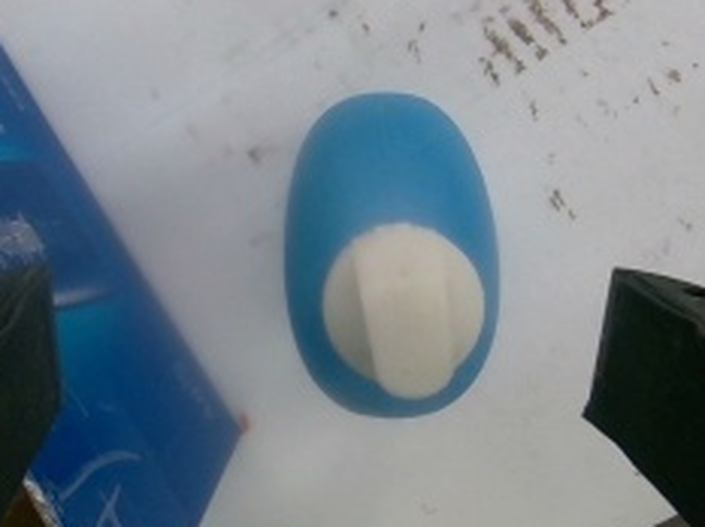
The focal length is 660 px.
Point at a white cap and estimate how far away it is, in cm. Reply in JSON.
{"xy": [400, 289], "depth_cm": 12.8}
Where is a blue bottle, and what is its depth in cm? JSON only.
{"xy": [388, 231], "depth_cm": 13.7}
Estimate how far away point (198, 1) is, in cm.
31.9
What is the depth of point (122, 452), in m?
0.219
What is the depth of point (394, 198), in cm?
14.8
